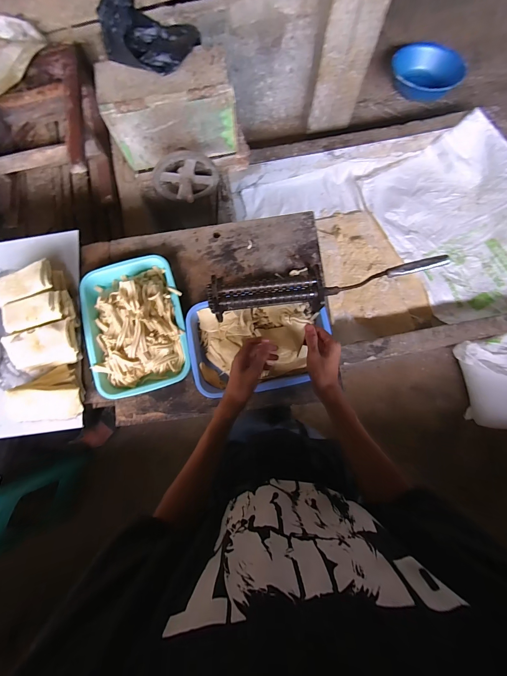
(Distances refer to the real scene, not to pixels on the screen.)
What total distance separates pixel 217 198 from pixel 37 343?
0.75 metres

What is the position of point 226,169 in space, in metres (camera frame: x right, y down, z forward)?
(-0.090, -0.572, 1.017)

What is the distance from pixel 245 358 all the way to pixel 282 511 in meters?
0.25

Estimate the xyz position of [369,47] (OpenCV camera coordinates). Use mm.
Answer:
(507, -1273, 1315)

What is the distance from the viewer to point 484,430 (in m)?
1.48

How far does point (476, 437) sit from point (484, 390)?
269mm

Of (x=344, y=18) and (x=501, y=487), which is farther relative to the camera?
(x=501, y=487)

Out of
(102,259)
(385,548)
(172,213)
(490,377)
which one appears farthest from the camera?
(490,377)

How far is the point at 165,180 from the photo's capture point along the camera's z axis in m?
0.93

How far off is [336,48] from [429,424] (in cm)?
183.4

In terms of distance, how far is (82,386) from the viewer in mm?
695

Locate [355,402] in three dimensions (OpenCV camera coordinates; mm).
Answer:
(546, 344, 1607)

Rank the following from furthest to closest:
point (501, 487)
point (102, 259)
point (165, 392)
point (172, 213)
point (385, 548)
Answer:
point (501, 487), point (172, 213), point (102, 259), point (165, 392), point (385, 548)

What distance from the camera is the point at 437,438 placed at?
157.6 cm

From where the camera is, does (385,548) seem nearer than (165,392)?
Yes

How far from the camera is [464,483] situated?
1581 millimetres

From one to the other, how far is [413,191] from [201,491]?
6.110ft

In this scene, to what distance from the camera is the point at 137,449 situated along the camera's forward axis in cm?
157.6

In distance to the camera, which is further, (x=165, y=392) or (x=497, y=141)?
(x=497, y=141)

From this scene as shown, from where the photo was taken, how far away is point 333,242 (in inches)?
59.22

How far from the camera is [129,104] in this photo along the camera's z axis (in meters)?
0.78

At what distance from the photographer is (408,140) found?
1580mm

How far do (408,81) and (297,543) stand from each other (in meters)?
2.40
